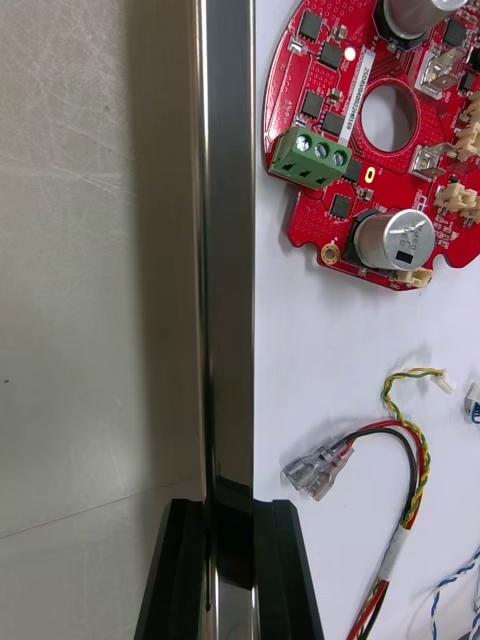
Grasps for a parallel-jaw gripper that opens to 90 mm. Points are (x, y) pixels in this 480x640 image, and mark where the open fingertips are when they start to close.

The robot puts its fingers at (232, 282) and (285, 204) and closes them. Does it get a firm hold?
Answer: No

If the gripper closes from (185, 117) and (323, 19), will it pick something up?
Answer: No

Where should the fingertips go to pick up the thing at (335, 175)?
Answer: [[283, 218], [327, 99]]

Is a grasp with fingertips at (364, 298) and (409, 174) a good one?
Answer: Yes

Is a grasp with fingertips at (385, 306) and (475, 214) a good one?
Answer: No

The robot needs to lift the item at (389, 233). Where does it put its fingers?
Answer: [[370, 299], [398, 170]]

